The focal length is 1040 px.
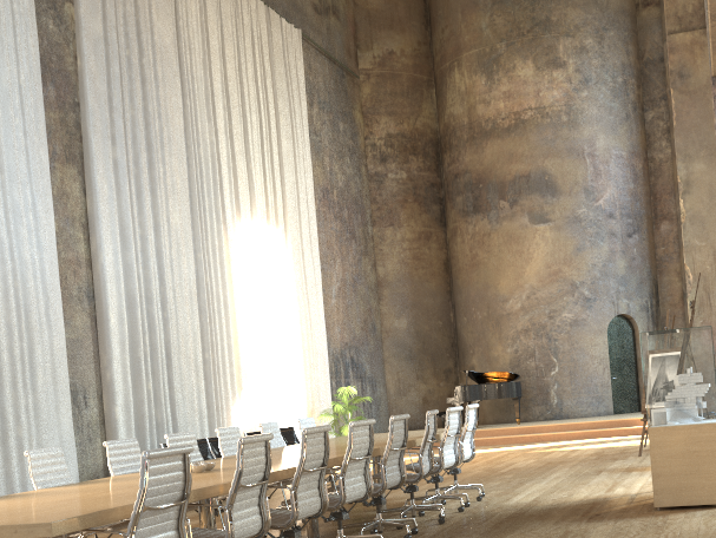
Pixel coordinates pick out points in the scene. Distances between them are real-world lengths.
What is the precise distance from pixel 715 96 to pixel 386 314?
15.8 metres

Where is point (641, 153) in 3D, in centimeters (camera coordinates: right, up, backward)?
(665, 269, -2453)

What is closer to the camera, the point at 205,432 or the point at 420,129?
the point at 205,432

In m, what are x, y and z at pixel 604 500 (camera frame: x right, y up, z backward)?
(2.37, -2.21, -9.64)

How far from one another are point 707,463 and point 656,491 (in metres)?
0.49

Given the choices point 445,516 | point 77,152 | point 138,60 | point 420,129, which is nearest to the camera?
point 445,516

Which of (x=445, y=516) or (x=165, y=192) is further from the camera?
(x=165, y=192)

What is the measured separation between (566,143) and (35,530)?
20588 mm

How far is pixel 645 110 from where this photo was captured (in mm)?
24979

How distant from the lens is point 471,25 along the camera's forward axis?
979 inches

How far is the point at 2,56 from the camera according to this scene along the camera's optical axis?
1276cm

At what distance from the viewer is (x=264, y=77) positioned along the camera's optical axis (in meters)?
19.9

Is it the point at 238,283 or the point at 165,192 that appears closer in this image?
the point at 165,192

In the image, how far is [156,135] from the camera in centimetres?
1584

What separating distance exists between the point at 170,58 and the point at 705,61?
27.1 ft

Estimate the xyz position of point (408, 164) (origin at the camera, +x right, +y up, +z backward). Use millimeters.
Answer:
(1253, 2492, -25740)

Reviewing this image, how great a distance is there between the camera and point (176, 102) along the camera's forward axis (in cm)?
1655

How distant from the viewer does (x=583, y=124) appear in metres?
23.8

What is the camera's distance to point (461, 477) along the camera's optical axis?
13840 mm

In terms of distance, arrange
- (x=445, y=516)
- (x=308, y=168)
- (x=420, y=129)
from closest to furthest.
1. (x=445, y=516)
2. (x=308, y=168)
3. (x=420, y=129)

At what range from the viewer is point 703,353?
5097 centimetres

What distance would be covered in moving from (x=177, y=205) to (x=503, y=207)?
10.00m

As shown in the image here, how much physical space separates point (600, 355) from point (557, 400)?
1.42 metres
